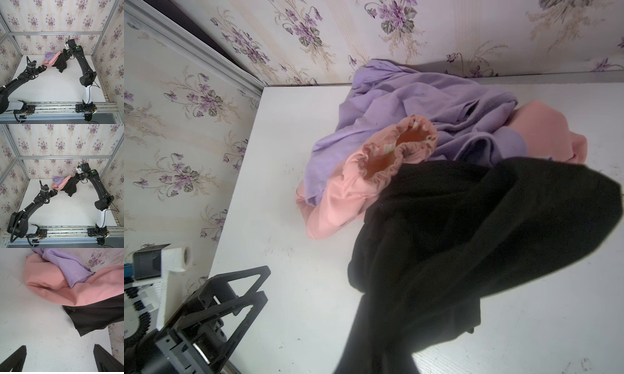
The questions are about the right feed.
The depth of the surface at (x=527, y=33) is 313 mm.
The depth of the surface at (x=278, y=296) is 501 mm.
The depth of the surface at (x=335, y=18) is 396 mm.
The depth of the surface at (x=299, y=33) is 460 mm.
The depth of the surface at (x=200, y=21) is 532 mm.
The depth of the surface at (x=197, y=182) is 621 mm.
